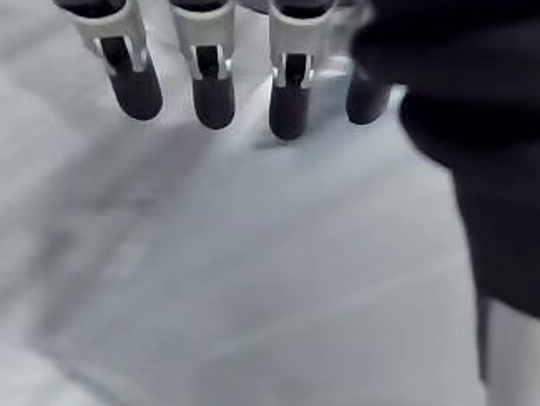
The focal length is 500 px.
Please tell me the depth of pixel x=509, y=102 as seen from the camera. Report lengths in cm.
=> 6.5 centimetres
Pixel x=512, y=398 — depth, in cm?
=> 13.7 centimetres
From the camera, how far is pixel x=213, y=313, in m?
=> 0.413 metres
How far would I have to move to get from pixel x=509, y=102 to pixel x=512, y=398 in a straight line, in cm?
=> 10.5 centimetres
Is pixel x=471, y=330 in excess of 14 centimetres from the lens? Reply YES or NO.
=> YES
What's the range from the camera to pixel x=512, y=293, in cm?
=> 8.8 centimetres
